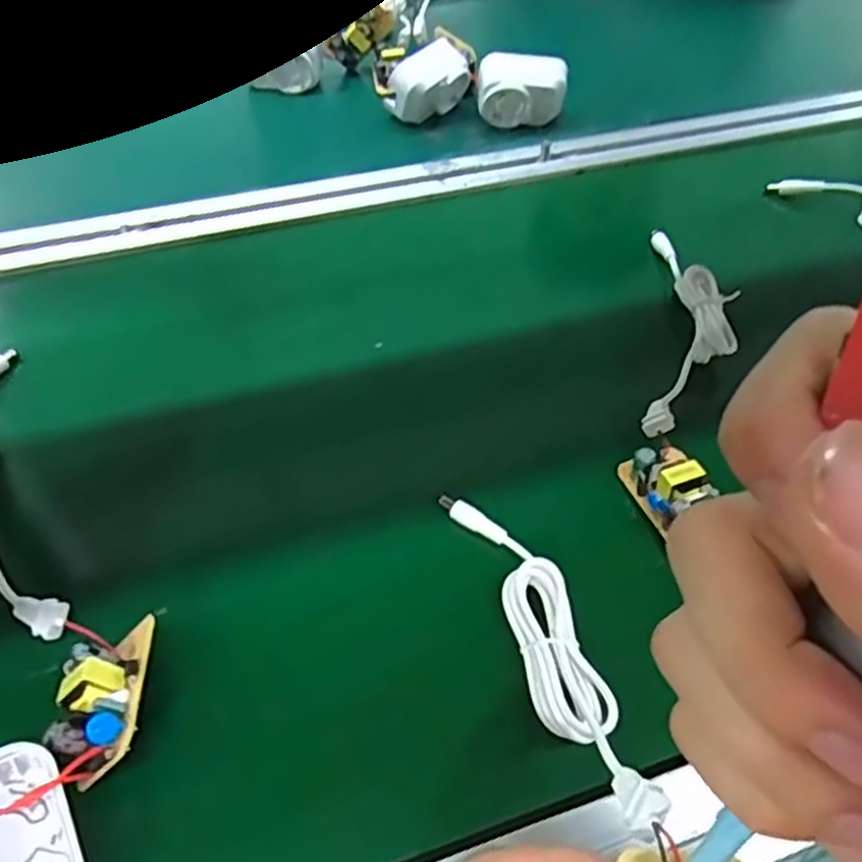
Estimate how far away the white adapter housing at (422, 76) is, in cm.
60.9
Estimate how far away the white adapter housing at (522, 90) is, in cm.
59.5
